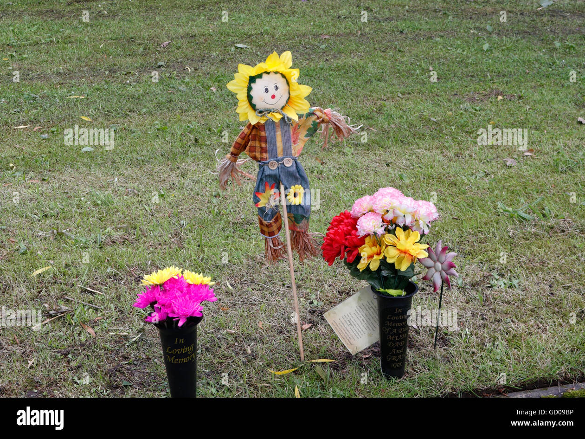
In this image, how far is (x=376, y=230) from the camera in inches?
97.9

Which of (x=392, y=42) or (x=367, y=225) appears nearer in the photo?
(x=367, y=225)

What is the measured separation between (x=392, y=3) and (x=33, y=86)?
6208 millimetres

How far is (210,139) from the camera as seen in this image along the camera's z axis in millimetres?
5582

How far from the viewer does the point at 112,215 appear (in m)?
4.34

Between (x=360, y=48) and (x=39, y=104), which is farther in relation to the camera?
(x=360, y=48)

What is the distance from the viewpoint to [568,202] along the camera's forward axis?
4.34m

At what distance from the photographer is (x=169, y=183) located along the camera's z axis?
4.82 m

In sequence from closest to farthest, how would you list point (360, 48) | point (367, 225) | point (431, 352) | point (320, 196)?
point (367, 225) < point (431, 352) < point (320, 196) < point (360, 48)

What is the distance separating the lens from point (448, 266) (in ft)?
8.54

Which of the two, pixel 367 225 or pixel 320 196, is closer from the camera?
pixel 367 225

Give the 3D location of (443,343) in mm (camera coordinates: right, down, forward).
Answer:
(846, 696, 2992)

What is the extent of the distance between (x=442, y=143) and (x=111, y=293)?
11.9 ft

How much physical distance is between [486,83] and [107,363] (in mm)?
5863

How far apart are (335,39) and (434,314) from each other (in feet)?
19.8

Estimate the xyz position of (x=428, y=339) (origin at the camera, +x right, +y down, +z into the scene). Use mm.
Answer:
(774, 683, 3037)

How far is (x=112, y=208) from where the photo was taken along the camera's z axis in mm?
4445

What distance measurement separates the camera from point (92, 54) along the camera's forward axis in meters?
7.91

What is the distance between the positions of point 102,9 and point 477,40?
6431 millimetres

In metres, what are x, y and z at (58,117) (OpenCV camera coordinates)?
(-2.71, -1.18, 6.19)

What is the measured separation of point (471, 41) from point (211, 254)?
20.2ft

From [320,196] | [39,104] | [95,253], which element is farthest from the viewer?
[39,104]

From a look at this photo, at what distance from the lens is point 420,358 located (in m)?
2.89
